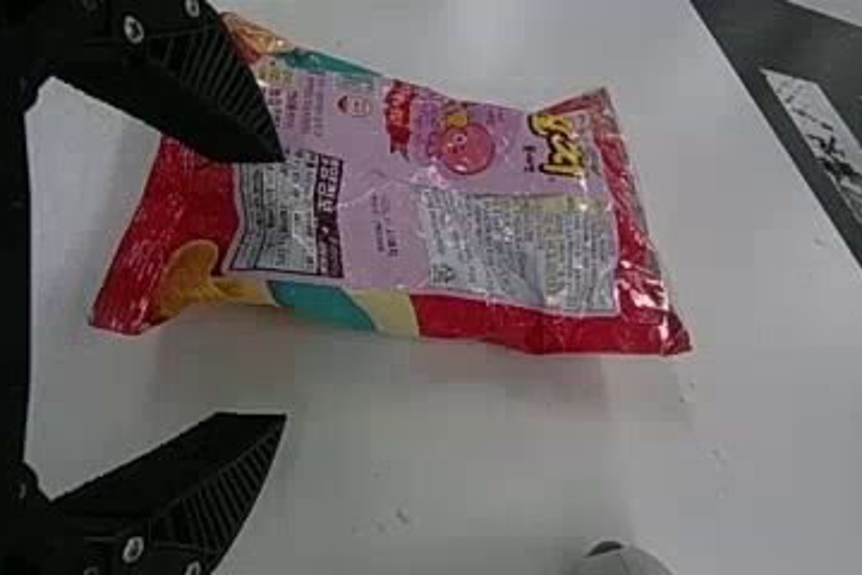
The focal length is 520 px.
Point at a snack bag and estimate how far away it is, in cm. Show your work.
Pixel: (441, 221)
Endpoints: (151, 174), (634, 197)
Size in pixels = √((634 - 151)² + (197 - 174)²) = 484 px
Real size ≈ 21.8 cm
Depth = focal length × real size / size in pixels = 520 × 21.8 / 484 = 23.4 cm
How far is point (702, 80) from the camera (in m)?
0.468
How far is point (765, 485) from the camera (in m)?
0.258
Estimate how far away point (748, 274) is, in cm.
34.2
